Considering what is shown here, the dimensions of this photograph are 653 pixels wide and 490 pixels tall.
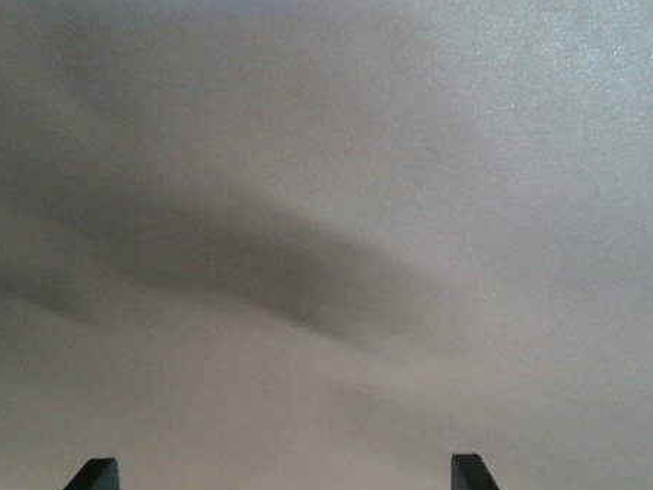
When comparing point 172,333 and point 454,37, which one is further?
point 172,333

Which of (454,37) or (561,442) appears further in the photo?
(561,442)

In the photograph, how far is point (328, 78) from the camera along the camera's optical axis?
19.3 centimetres

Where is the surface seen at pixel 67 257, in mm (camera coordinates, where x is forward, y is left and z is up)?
(228, 105, -5)

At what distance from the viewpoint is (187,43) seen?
0.193m

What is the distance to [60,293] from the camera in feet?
0.771

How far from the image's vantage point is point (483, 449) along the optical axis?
0.805ft

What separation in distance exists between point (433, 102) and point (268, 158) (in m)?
0.061

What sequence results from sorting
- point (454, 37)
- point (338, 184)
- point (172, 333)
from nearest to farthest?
point (454, 37)
point (338, 184)
point (172, 333)

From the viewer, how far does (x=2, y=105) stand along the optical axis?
0.207 metres

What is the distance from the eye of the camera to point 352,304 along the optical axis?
22.4 cm

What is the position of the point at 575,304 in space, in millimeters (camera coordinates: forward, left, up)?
(216, -95, -23)

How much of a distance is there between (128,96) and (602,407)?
0.732 ft

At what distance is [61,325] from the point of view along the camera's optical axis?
241mm

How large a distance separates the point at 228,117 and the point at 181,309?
8.2 centimetres

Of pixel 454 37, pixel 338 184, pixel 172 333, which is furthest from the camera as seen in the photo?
pixel 172 333

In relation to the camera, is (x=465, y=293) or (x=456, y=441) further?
(x=456, y=441)

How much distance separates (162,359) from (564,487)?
0.188 meters

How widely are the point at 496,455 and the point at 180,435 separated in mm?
143

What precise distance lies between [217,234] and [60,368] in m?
0.102

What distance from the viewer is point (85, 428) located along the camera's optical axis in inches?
10.29

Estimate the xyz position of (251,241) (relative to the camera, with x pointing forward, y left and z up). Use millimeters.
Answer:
(218, 29, 1)

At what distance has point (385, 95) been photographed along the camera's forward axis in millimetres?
194
